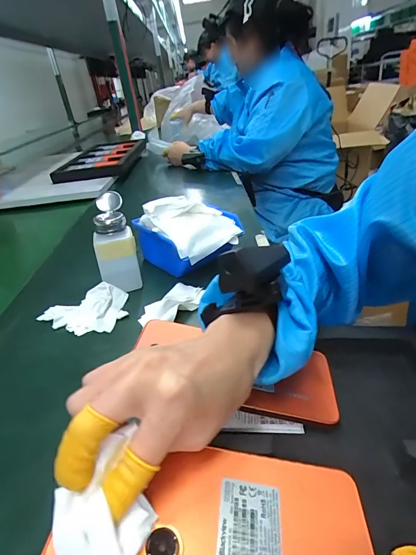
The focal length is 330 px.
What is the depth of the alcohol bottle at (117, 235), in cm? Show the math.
Opposite edges: (107, 191), (127, 292)
Physical size: about 14.3 cm
Size in the image = sqrt((127 - 107)^2 + (292 - 191)^2) = 103 px
Depth = focal length * physical size / size in the image = 330 * 14.3 / 103 = 45.8 cm
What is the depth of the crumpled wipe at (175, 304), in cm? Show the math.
Opposite edges: (138, 322), (202, 288)
Physical size: about 9.2 cm
Size in the image = sqrt((202 - 138)^2 + (322 - 288)^2) = 72 px
Depth = focal length * physical size / size in the image = 330 * 9.2 / 72 = 42.2 cm
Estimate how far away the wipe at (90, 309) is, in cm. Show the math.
Opposite edges: (53, 329), (127, 293)
Physical size: about 10.3 cm
Size in the image = sqrt((127 - 53)^2 + (329 - 293)^2) = 82 px
Depth = focal length * physical size / size in the image = 330 * 10.3 / 82 = 41.5 cm
